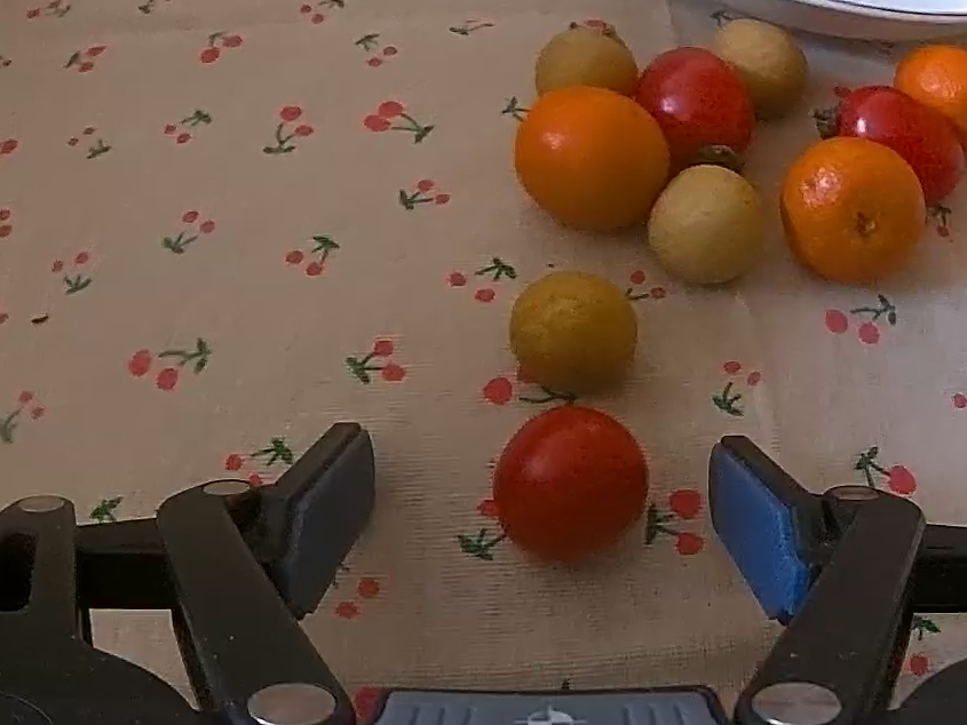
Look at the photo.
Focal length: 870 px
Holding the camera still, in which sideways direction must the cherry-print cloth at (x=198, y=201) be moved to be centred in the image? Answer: Right.
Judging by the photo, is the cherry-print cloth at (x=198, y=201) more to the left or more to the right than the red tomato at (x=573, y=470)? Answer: Left.
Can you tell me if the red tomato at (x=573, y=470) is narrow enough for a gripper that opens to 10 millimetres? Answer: Nope.
